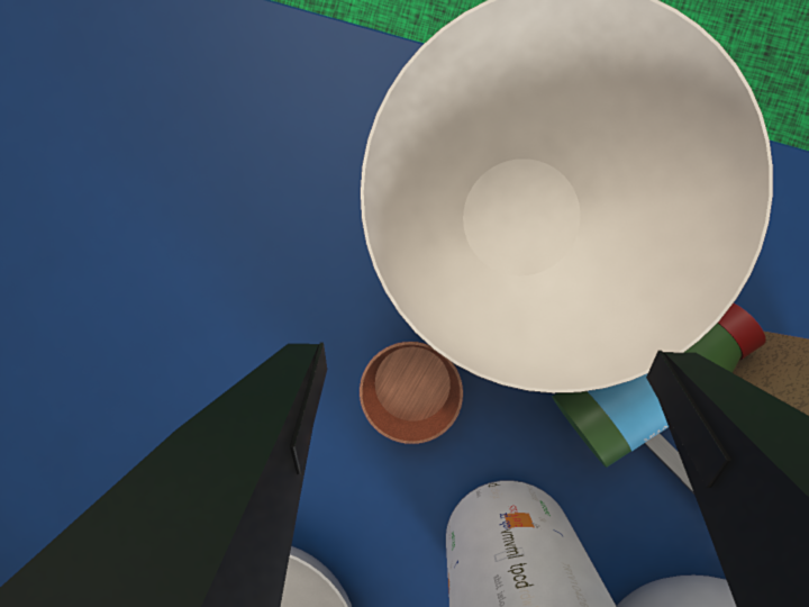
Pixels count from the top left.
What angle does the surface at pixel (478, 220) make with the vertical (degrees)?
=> around 90°
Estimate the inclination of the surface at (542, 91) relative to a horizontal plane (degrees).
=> around 53°
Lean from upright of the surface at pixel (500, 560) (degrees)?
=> around 0°
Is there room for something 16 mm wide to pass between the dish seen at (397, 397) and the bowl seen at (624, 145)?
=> yes
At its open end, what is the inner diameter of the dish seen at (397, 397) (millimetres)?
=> around 54 mm
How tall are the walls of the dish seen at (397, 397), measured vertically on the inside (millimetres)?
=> around 20 mm
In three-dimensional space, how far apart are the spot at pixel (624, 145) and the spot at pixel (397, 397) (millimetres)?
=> around 181 mm
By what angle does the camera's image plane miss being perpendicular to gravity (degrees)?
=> around 5°
